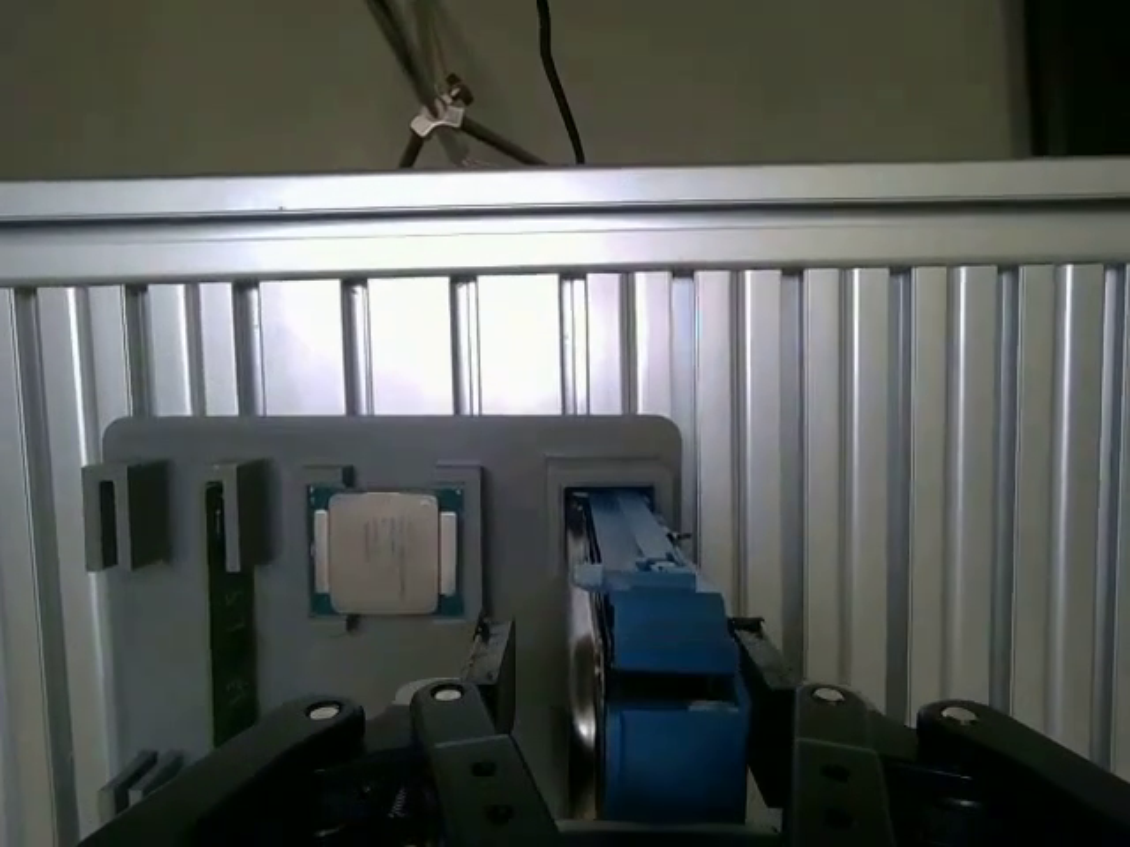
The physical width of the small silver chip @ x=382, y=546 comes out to 3.7 cm.
